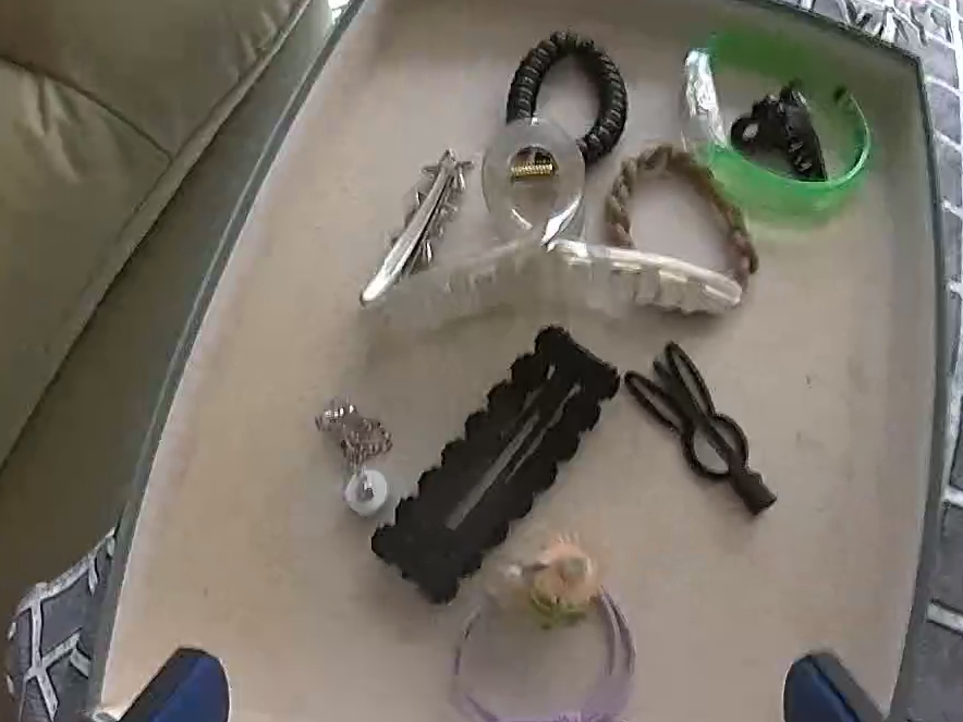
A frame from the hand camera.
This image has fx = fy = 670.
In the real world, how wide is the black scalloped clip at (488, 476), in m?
I'd put it at 0.027 meters.

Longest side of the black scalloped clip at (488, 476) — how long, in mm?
Around 80 millimeters long.

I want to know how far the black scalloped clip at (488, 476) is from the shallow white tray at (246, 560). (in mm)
76 millimeters or so.

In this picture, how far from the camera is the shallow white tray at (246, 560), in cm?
It's roughly 18.6 centimeters from the lens.

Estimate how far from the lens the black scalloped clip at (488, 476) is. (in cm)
Approximately 18.5 centimeters.

